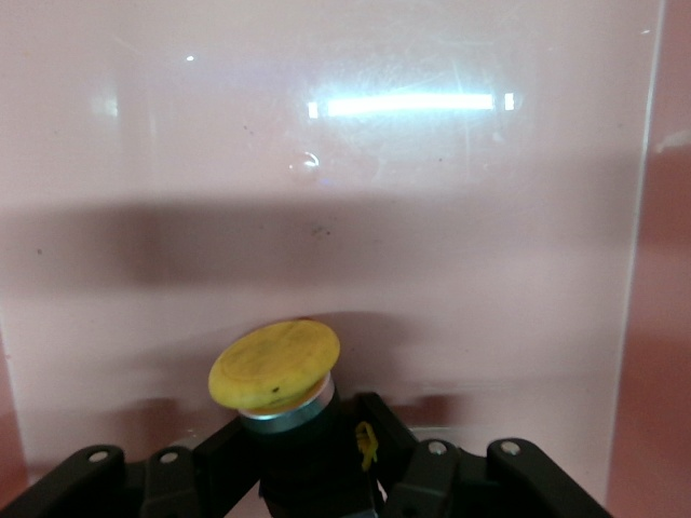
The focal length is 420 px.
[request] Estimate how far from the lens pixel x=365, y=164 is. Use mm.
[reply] 131mm
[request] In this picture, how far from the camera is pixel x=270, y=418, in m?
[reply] 0.114m
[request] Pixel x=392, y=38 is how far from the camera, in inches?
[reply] 4.9in
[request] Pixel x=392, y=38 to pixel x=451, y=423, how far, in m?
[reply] 0.130m
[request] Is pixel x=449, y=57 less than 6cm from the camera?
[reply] No
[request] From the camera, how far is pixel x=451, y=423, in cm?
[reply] 15.0cm
